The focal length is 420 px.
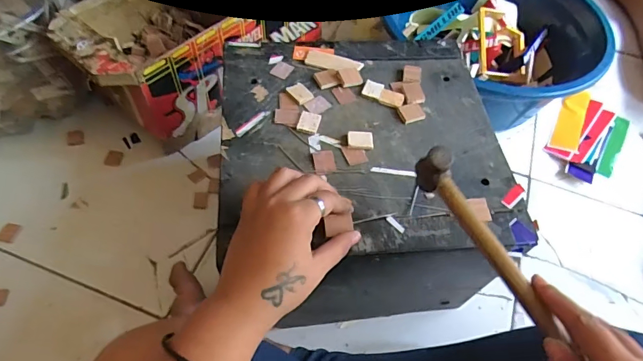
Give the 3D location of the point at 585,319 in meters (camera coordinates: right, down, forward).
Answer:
(0.160, 0.084, 0.255)

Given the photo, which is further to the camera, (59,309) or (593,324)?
(59,309)

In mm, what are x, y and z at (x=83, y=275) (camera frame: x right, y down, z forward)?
(-298, 119, 528)

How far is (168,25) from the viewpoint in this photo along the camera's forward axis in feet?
2.090

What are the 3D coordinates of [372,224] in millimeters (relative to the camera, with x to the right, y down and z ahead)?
(44, 39, 366)

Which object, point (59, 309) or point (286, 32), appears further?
point (286, 32)

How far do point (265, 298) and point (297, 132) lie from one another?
0.185 metres

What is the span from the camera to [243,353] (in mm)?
273

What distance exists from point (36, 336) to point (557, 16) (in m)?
0.911

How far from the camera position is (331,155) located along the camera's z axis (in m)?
0.403

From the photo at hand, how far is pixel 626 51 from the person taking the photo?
0.865m

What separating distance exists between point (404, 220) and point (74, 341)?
41.7 cm

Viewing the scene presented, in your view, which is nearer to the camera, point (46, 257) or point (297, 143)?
point (297, 143)

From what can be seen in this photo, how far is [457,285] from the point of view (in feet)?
1.492

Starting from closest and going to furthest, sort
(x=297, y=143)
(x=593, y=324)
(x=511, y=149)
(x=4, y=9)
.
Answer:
(x=593, y=324) < (x=297, y=143) < (x=4, y=9) < (x=511, y=149)

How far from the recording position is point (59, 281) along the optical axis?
0.521 m

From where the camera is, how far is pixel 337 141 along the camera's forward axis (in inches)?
16.35

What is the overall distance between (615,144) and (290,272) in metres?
0.683

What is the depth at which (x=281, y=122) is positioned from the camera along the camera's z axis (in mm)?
422

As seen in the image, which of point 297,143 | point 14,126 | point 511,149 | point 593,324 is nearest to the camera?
point 593,324

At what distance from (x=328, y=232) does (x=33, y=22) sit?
0.492m

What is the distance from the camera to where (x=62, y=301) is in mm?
512

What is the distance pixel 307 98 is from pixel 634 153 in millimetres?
613
